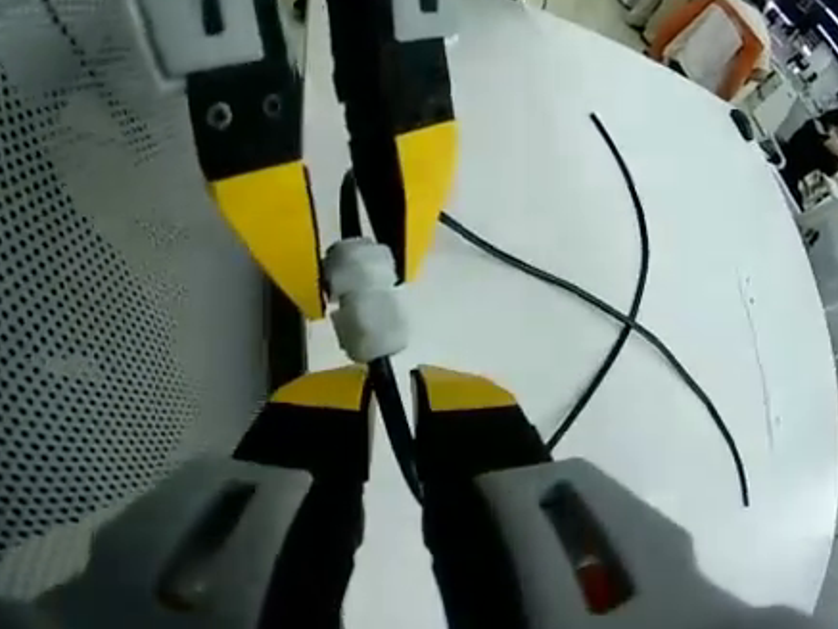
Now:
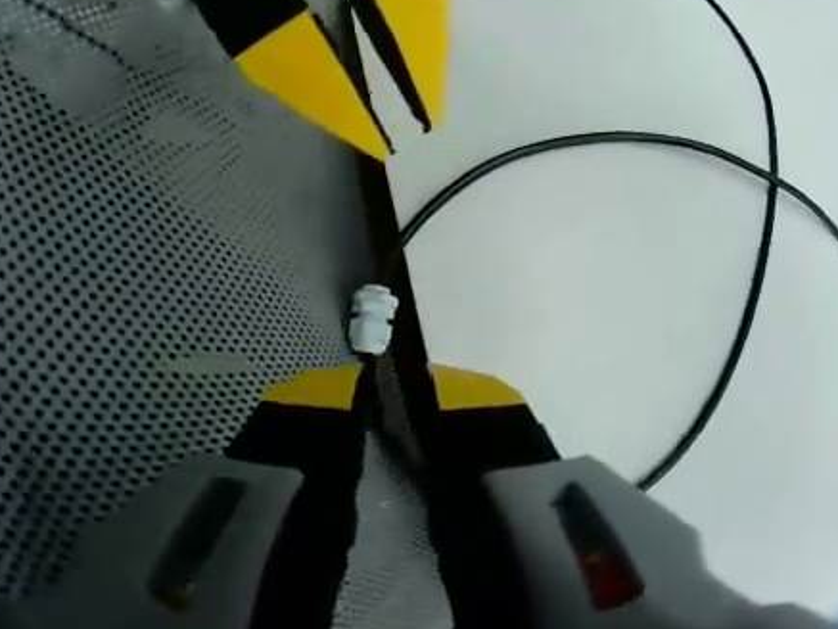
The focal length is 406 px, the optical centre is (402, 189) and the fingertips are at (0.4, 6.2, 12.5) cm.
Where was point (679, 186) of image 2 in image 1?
[539, 315]
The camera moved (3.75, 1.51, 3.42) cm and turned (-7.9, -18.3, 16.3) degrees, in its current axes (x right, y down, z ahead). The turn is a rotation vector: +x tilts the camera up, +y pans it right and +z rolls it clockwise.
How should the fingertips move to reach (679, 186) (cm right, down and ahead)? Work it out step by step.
Match in image 1: (539, 315)
Lens distortion: too large to triangulate
Estimated depth: about 20.7 cm
Right of the camera: about 17.1 cm
Down from the camera: about -0.2 cm
Offset = (right, down, depth) - fingertips = (17.1, -0.2, 20.7) - (0.4, 6.2, 12.5) = (16.7, -6.4, 8.2) cm
Between the fingers? no
